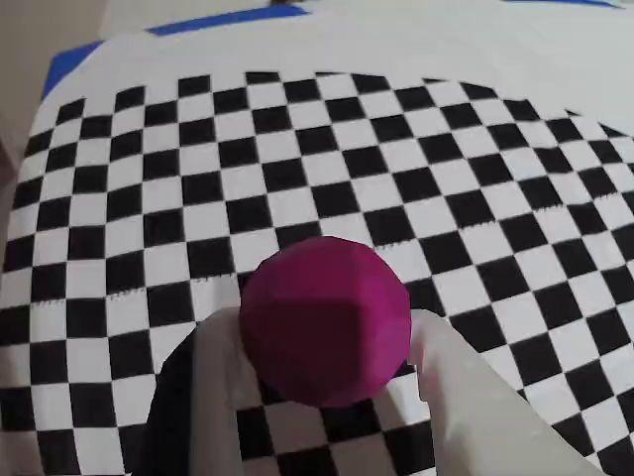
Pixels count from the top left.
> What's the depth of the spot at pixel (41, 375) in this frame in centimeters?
About 18.6 cm
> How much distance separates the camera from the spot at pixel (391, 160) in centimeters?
About 27.0 cm
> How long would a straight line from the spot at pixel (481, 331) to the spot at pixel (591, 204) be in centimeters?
About 9.9 cm
